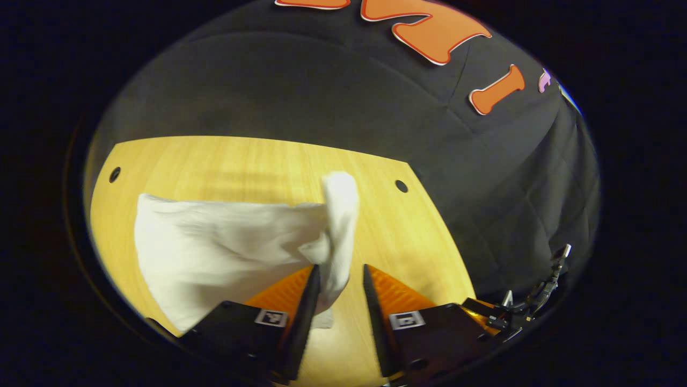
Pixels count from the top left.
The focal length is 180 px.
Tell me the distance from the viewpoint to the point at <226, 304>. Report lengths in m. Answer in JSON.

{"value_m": 0.057}

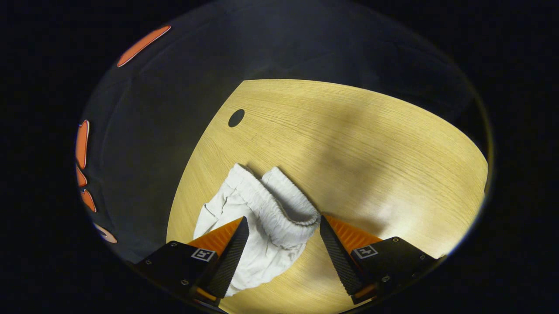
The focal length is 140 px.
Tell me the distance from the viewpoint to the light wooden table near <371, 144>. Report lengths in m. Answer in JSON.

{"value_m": 0.157}

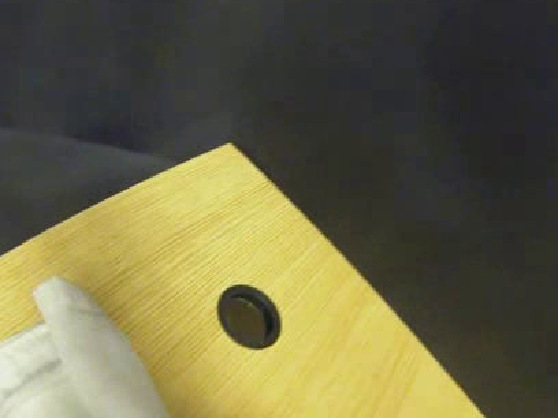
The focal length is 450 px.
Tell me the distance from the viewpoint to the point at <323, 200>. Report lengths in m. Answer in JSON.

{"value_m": 0.443}

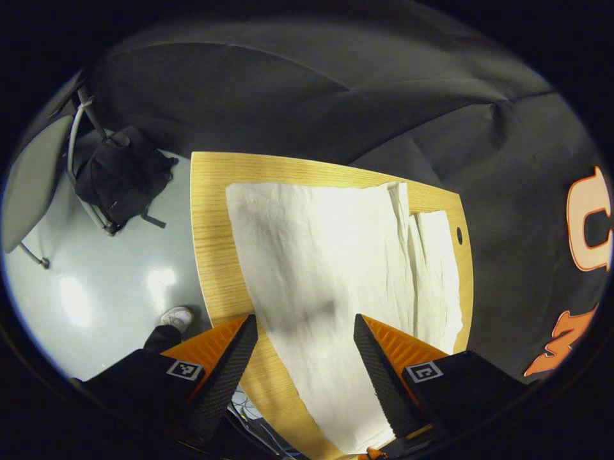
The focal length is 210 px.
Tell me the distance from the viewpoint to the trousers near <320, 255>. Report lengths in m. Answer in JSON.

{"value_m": 0.219}

